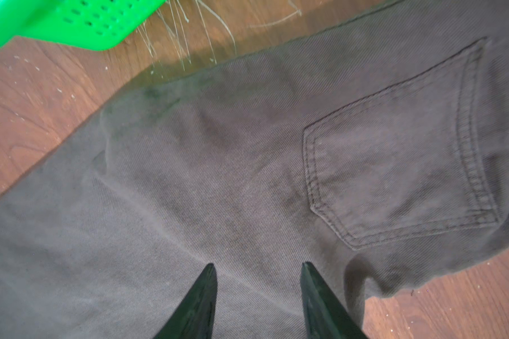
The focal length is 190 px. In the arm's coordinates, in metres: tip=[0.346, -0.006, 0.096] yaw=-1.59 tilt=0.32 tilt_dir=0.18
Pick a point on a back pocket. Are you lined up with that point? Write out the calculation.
Back pocket: pixel (395, 177)
Where the gripper would land: (270, 217)
Error right in the picture ~ 0.101 m
Error up in the picture ~ 0.034 m
Picture right, in the arm's axes = (cos(yaw), sin(yaw)) = (cos(-1.59), sin(-1.59)) = (-0.019, -1.000)
Picture up, in the arm's axes = (-sin(yaw), cos(yaw)) = (1.000, -0.019)
Move = error right * picture right + error up * picture up = 0.101 * (-0.019, -1.000) + 0.034 * (1.000, -0.019) = (0.032, -0.102) m
Goal = tip + move = (0.346, -0.006) + (0.032, -0.102) = (0.378, -0.108) m
Distance to move = sqrt(0.032**2 + (-0.102)**2) = 0.107 m
Lined up (within 0.02 m)? 0.107 >= 0.02, so no
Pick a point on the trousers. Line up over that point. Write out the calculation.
Trousers: pixel (348, 151)
Where the gripper would land: (270, 217)
Error right in the picture ~ 0.062 m
Error up in the picture ~ 0.054 m
Picture right, in the arm's axes = (cos(yaw), sin(yaw)) = (cos(-1.59), sin(-1.59)) = (-0.019, -1.000)
Picture up, in the arm's axes = (-sin(yaw), cos(yaw)) = (1.000, -0.019)
Move = error right * picture right + error up * picture up = 0.062 * (-0.019, -1.000) + 0.054 * (1.000, -0.019) = (0.053, -0.063) m
Goal = tip + move = (0.346, -0.006) + (0.053, -0.063) = (0.399, -0.069) m
Distance to move = sqrt(0.053**2 + (-0.063)**2) = 0.082 m
Already lined up (within 0.02 m)? 0.082 >= 0.02, so no
